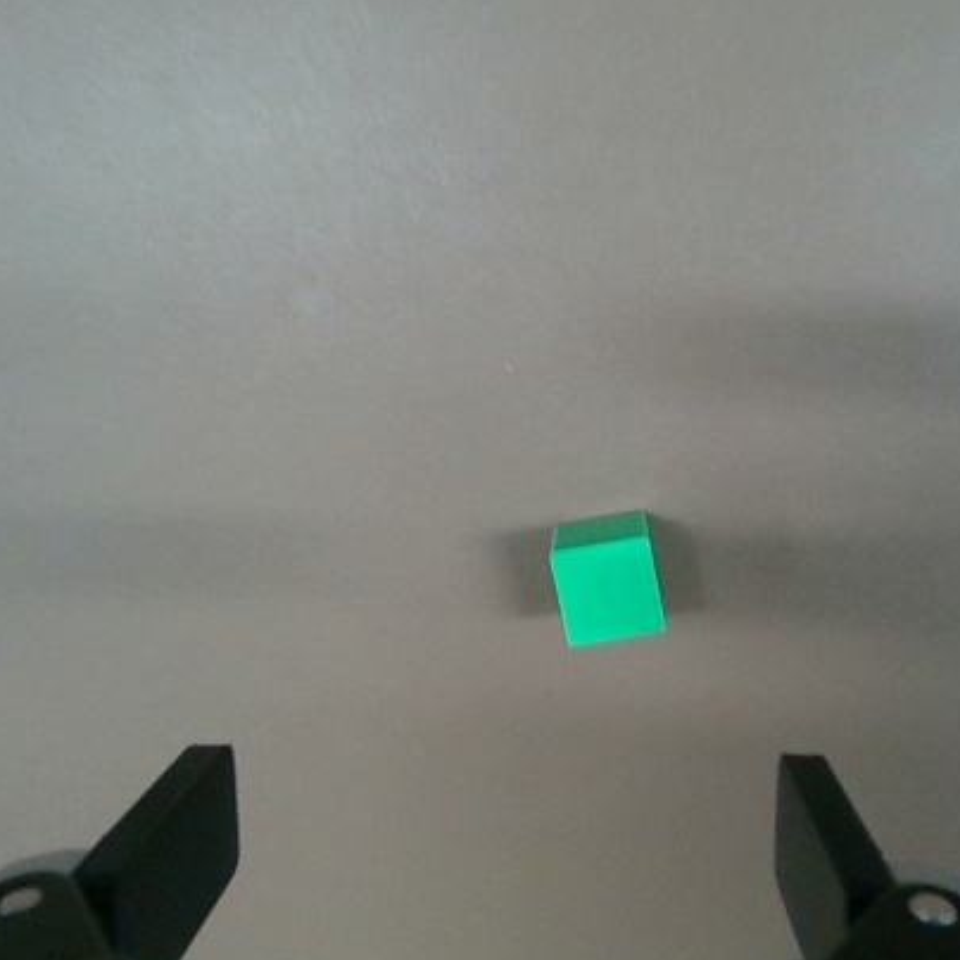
- alignment offset from the tool axis to the green cube (mm; use signs: + is right and down): (22, -17)
- TCP to the green cube along tool axis (mm): 148
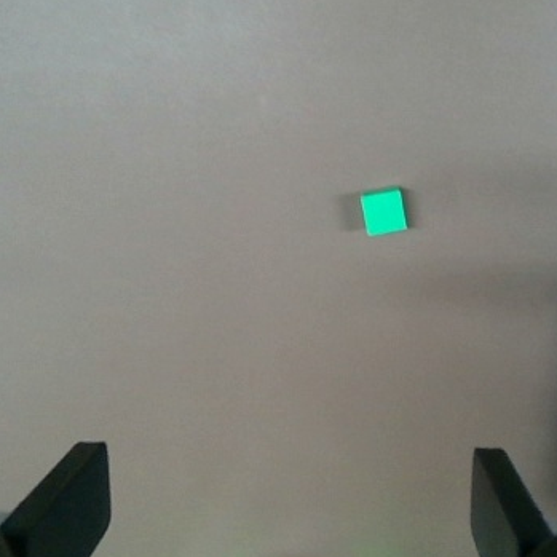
- alignment offset from the tool axis to the green cube (mm; use signs: + is right and down): (55, -70)
- TCP to the green cube along tool axis (mm): 404
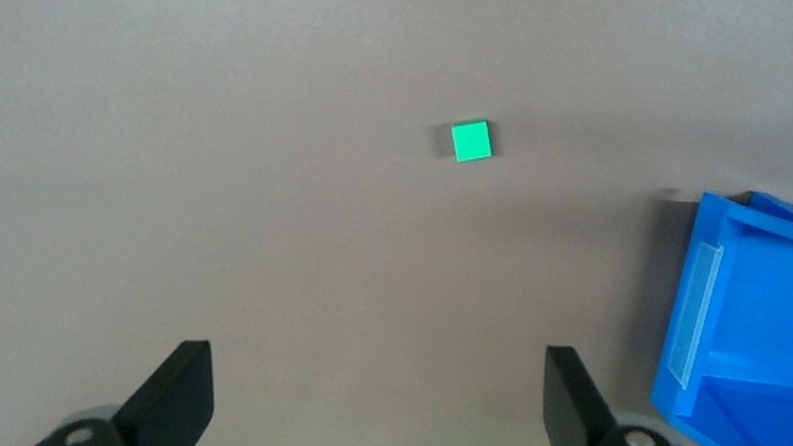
- alignment offset from the tool axis to the green cube (mm; positive means right and down): (67, -58)
- TCP to the green cube along tool axis (mm): 425
